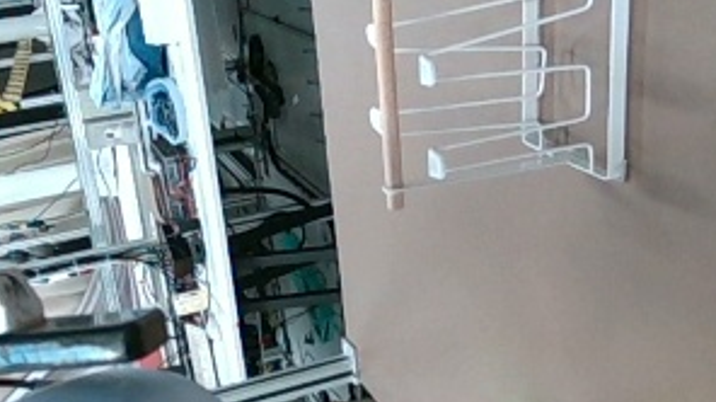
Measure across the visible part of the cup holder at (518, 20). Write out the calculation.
True size ≈ 20.5 cm
Edges: (365, 40), (631, 29)
Size in pixels = √((631 − 365)² + (40 − 29)²) = 266 px
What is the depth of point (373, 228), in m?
1.35
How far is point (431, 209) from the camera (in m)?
1.15
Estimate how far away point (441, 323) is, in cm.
119.6
